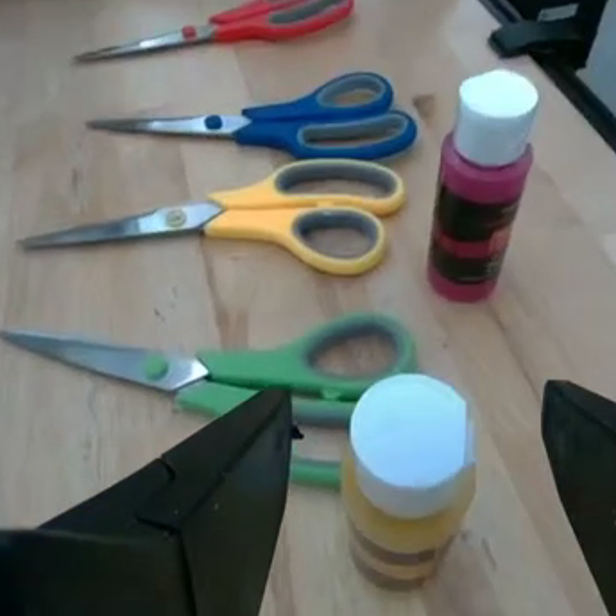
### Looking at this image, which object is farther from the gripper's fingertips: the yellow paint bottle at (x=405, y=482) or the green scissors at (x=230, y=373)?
The green scissors

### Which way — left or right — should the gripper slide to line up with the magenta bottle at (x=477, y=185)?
Right

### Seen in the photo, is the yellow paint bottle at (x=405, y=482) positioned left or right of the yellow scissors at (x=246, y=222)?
Right

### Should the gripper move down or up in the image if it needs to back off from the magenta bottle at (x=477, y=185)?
Down

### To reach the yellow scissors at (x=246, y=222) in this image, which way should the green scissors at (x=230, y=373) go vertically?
Up

